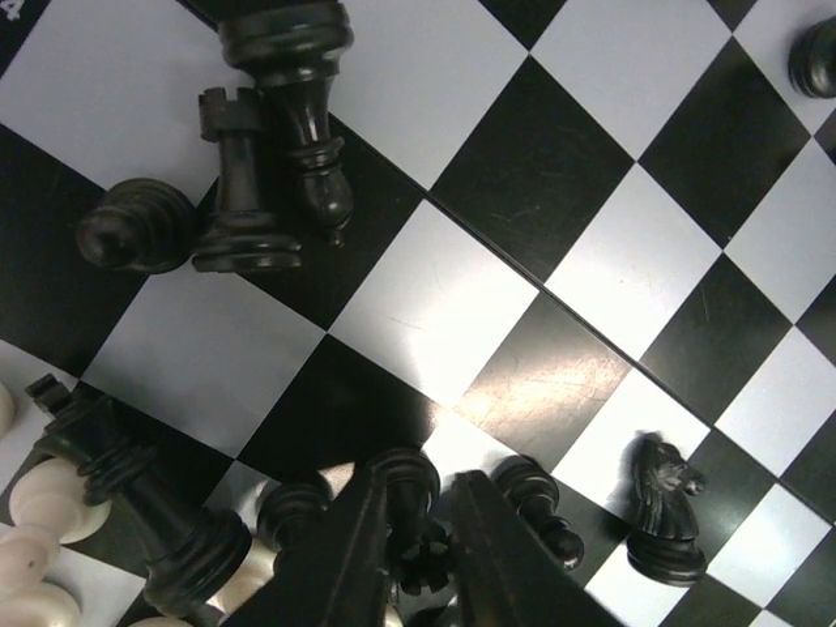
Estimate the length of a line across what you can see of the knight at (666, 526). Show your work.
True size ≈ 3.2 cm
Edge pixels: (666, 443), (666, 584)
Apparent size = 584 − 443 = 141 px
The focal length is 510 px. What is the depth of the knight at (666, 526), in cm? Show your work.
Depth = focal length × true size ÷ apparent size = 510 × 3.2 ÷ 141 = 11.6 cm
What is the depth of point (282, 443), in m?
0.102
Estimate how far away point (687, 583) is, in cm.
11.6
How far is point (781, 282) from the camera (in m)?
0.121
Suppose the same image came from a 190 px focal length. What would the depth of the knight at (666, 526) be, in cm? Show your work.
Depth = focal length × true size ÷ apparent size = 190 × 3.2 ÷ 141 = 4.3 cm
